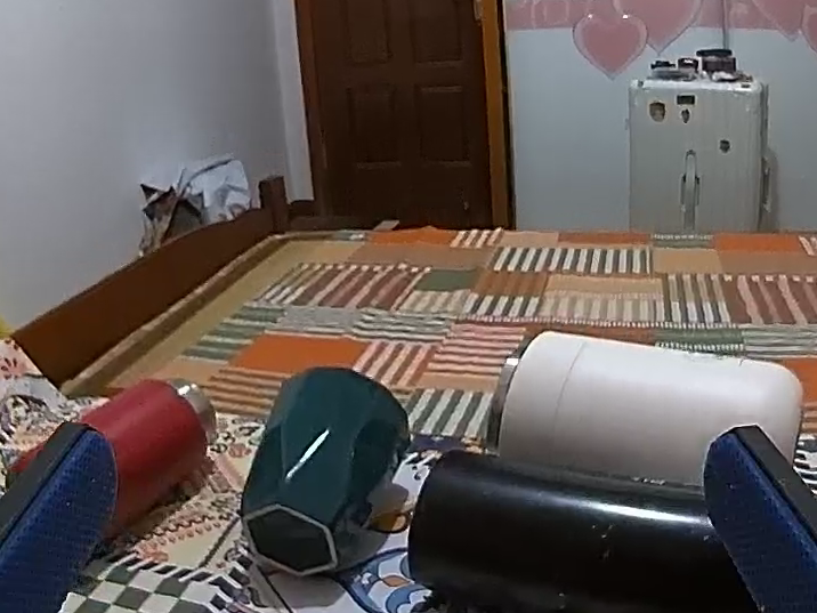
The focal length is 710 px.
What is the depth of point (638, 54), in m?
2.009
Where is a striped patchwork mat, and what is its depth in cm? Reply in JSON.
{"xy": [599, 293], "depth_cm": 107.3}
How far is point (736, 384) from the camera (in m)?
0.266
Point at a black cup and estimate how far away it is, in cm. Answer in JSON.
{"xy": [576, 539], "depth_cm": 22.7}
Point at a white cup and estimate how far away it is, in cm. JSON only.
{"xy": [645, 408], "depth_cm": 27.6}
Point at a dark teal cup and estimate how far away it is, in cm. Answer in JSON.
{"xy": [325, 470], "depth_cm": 28.9}
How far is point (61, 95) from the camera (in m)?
1.650
